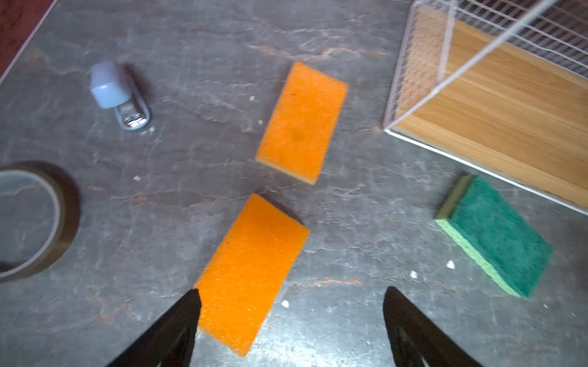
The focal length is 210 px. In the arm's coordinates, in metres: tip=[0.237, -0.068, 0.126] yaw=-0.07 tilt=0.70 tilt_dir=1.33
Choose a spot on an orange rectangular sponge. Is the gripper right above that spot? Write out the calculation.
Orange rectangular sponge: pixel (239, 282)
Where the gripper would land: (274, 266)
Offset right in the image: about -0.031 m
Offset up in the image: about -0.012 m
Image right, in the arm's axes = (cos(yaw), sin(yaw)) = (cos(-0.07), sin(-0.07)) = (0.998, -0.070)
Image up, in the arm's axes = (-sin(yaw), cos(yaw)) = (0.070, 0.998)
Move = offset right * image right + offset up * image up = -0.031 * (0.998, -0.070) + (-0.012) * (0.070, 0.998) = (-0.032, -0.010) m
Goal = tip + move = (0.237, -0.068) + (-0.032, -0.010) = (0.205, -0.078) m
Distance to move = sqrt((-0.032)^2 + (-0.010)^2) = 0.034 m
Lined up (within 0.02 m)? 0.034 >= 0.02, so no
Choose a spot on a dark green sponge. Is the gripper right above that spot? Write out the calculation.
Dark green sponge: pixel (476, 217)
Where the gripper would land: (274, 266)
Offset right in the image: about 0.223 m
Offset up in the image: about 0.041 m
Image right, in the arm's axes = (cos(yaw), sin(yaw)) = (cos(-0.07), sin(-0.07)) = (0.998, -0.070)
Image up, in the arm's axes = (-sin(yaw), cos(yaw)) = (0.070, 0.998)
Move = offset right * image right + offset up * image up = 0.223 * (0.998, -0.070) + 0.041 * (0.070, 0.998) = (0.225, 0.025) m
Goal = tip + move = (0.237, -0.068) + (0.225, 0.025) = (0.462, -0.043) m
Distance to move = sqrt(0.225^2 + 0.025^2) = 0.226 m
Lined up (within 0.02 m)? 0.226 >= 0.02, so no
